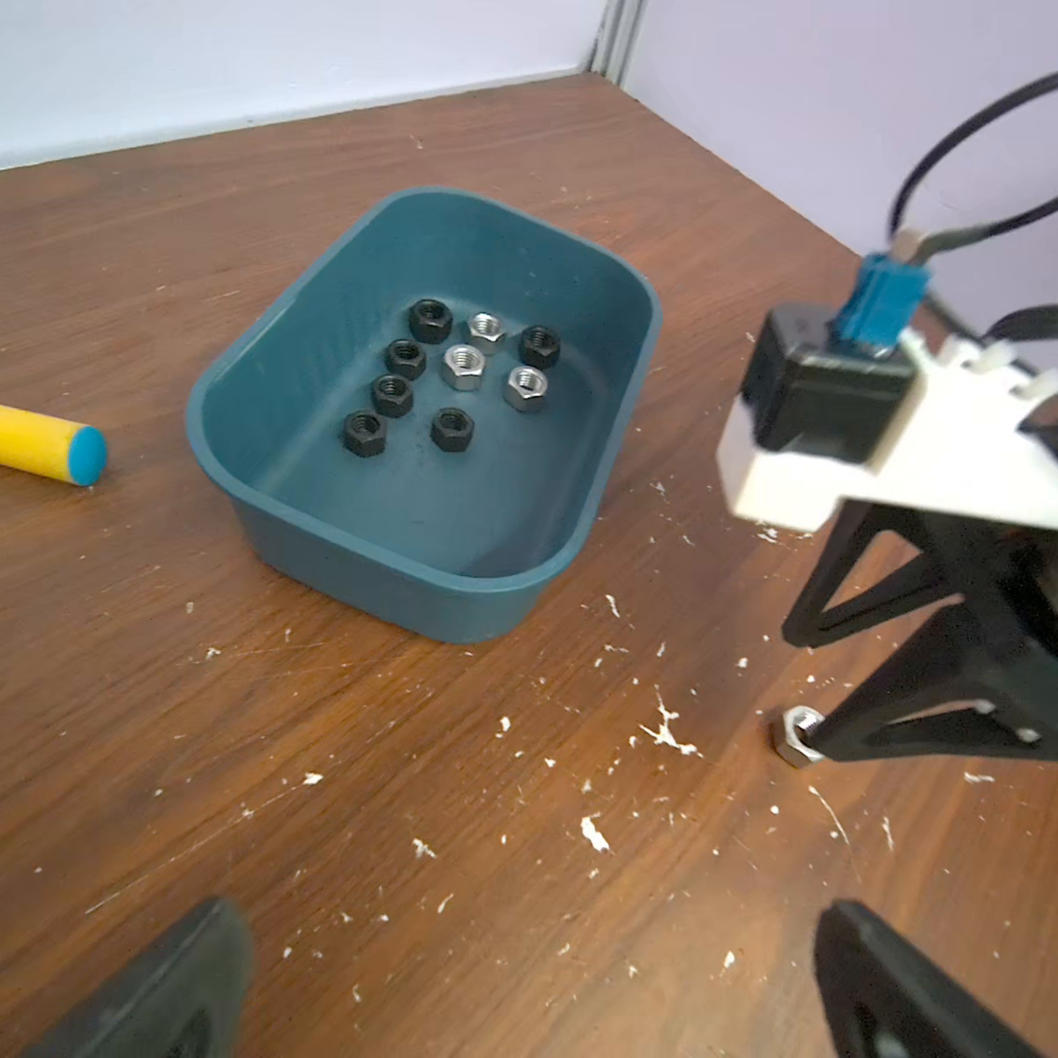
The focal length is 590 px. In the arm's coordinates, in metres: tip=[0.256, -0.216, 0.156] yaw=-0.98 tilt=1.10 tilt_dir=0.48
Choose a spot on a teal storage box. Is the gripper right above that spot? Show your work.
Teal storage box: pixel (389, 577)
Where the gripper would land: (441, 977)
Error right in the picture ≈ -0.034 m
Error up in the picture ≈ 0.115 m
Picture right, in the arm's axes = (cos(yaw), sin(yaw)) = (cos(-0.98), sin(-0.98)) = (0.557, -0.830)
Picture up, in the arm's axes = (-sin(yaw), cos(yaw)) = (0.830, 0.557)
Move = error right × picture right + error up × picture up = -0.034 × (0.557, -0.830) + 0.115 × (0.830, 0.557) = (0.077, 0.092) m
New position = tip + move = (0.256, -0.216) + (0.077, 0.092) = (0.333, -0.124) m
Distance to move = √(0.077² + 0.092²) = 0.120 m
Lined up (within 0.02 m)? 0.120 ≥ 0.02, so no
